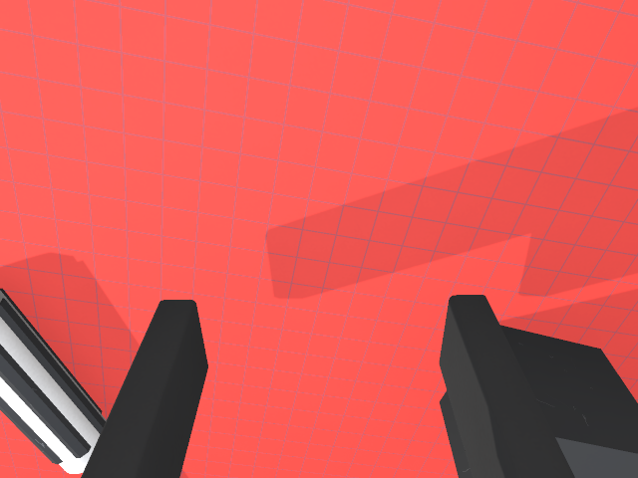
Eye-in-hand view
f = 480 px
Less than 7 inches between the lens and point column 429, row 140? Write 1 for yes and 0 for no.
1
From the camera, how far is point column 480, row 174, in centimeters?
11.6 centimeters.
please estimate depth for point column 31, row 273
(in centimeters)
13.2 centimeters.
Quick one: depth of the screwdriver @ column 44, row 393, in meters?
0.137 meters.
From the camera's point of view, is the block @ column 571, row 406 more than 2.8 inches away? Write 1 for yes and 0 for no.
1
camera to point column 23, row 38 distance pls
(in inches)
3.9 inches.
